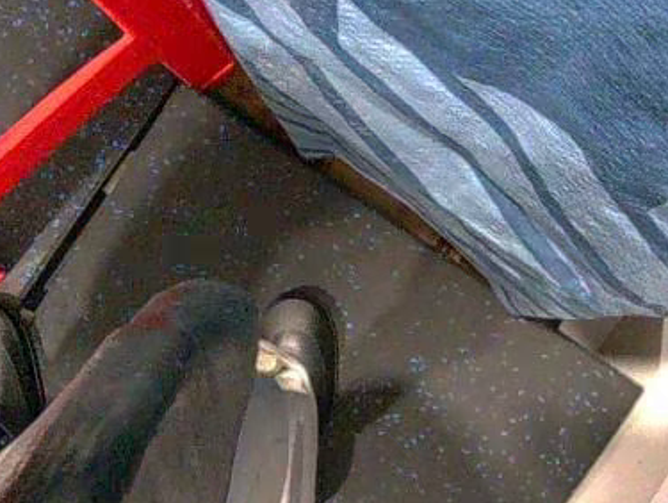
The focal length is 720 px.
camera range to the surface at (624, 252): 11.4 in
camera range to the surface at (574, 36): 7.3 in
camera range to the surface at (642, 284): 12.2 in
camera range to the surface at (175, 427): 2.7 in
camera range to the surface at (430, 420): 24.5 in
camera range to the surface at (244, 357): 3.5 in
